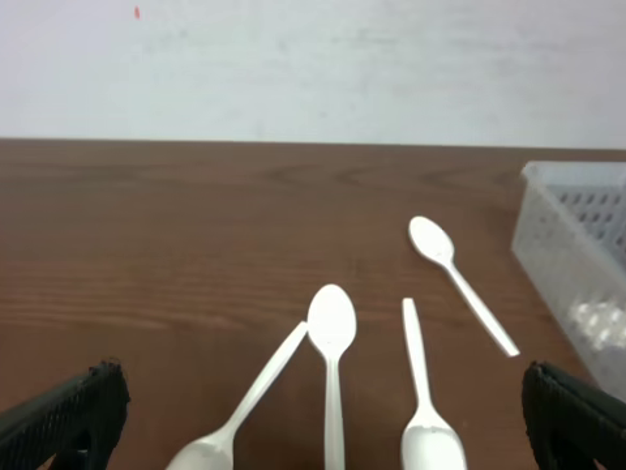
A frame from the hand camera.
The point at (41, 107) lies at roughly 23.0 inches from the camera.
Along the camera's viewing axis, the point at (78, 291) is 14.3 inches out.
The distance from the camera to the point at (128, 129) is 23.7 inches.
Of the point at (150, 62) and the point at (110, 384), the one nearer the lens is the point at (110, 384).
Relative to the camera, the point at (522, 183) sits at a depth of 20.9 inches.
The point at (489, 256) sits 16.2 inches from the camera.
